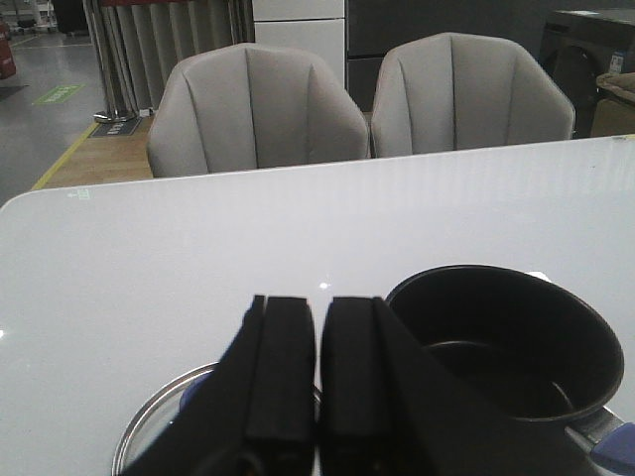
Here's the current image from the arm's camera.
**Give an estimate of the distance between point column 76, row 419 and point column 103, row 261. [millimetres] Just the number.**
261

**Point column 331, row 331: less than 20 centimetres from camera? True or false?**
true

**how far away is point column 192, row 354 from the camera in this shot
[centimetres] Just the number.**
48

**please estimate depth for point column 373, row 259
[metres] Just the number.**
0.63

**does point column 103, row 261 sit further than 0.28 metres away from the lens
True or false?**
true

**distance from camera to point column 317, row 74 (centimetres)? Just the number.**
113

